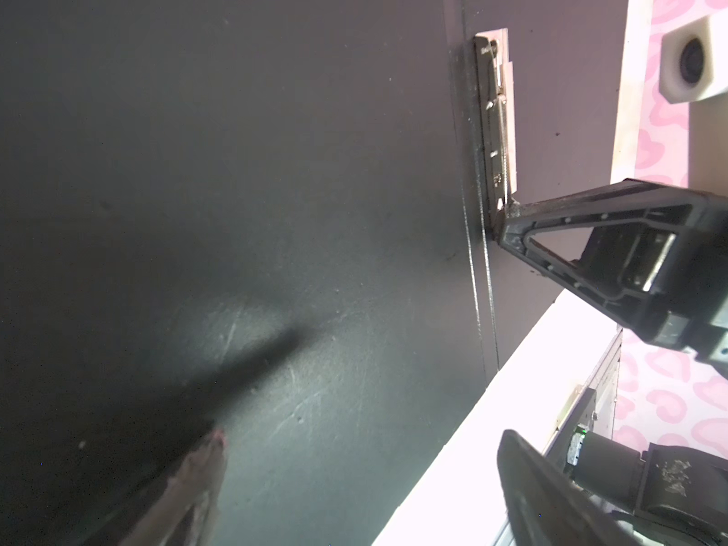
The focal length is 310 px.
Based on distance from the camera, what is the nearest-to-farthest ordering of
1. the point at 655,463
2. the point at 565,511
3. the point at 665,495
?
1. the point at 565,511
2. the point at 665,495
3. the point at 655,463

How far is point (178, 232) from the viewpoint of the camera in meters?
0.075

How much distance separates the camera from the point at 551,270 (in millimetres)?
173

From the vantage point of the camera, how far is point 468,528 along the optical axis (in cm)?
22.0

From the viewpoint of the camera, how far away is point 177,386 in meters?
0.080

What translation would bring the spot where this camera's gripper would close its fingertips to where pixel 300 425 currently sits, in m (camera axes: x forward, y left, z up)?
(0.015, 0.020, 0.000)

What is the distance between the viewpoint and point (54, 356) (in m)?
0.063

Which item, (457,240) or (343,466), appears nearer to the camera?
(343,466)

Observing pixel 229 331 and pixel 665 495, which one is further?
pixel 665 495

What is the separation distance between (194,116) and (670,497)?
463 mm

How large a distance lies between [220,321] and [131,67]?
2.30 inches

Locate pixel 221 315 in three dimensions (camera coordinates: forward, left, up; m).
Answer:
(0.085, 0.040, -0.011)

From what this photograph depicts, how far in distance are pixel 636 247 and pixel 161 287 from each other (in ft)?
0.657

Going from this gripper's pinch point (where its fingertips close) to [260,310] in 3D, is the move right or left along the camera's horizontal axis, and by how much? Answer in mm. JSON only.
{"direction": "left", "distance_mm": 29}

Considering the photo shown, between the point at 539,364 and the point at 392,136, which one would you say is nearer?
the point at 392,136

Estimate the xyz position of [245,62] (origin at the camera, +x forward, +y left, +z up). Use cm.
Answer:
(7.9, 3.1, 5.1)

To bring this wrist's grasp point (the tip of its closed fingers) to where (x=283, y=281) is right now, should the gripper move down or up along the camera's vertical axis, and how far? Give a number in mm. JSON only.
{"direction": "up", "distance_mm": 48}

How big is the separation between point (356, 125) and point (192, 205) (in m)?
0.059

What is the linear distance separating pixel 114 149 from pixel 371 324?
0.094 m

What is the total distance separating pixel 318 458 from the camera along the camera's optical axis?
11.7 cm

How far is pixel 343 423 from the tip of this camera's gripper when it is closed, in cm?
3.0

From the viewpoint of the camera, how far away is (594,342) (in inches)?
15.79

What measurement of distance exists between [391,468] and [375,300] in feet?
0.271

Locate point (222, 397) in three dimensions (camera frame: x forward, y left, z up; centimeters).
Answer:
(8.9, 4.2, -3.4)

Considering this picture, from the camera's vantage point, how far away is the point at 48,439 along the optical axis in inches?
2.55

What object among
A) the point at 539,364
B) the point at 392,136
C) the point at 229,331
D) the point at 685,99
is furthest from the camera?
the point at 539,364

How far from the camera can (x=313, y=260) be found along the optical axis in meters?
0.102
